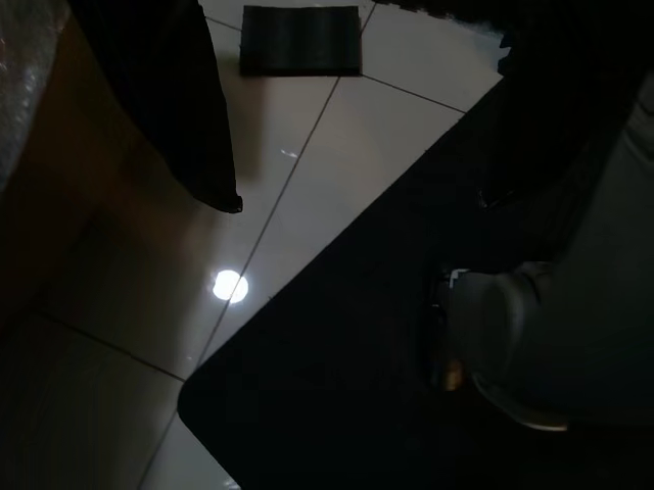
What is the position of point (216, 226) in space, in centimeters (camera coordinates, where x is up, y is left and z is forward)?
(4.0, 17.3, 63.6)

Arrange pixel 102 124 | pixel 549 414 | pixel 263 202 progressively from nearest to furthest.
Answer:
pixel 549 414 → pixel 102 124 → pixel 263 202

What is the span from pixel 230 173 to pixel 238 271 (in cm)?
53.5

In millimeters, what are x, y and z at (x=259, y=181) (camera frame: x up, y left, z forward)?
(114, 109, 657)

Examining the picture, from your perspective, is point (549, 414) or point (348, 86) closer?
point (549, 414)

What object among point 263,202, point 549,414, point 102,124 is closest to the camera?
point 549,414

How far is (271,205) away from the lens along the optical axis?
645 millimetres

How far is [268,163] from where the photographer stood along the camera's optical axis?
66.7 centimetres

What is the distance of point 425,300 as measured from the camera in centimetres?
59.8

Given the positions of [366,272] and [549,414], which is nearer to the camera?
[549,414]

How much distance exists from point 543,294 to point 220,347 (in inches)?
18.29

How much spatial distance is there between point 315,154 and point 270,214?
0.13 m

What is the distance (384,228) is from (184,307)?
326 millimetres

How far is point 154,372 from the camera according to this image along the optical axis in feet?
1.88

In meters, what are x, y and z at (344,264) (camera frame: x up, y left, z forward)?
(-0.020, -0.027, 0.618)

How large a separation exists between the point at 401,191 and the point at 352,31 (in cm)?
33.6

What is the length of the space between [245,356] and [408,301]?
248 millimetres

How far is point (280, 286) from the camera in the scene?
0.61m

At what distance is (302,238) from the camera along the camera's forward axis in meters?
0.63

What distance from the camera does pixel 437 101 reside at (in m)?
0.71

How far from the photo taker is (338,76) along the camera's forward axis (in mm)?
728

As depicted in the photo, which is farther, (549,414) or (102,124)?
(102,124)

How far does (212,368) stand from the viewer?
0.57 m
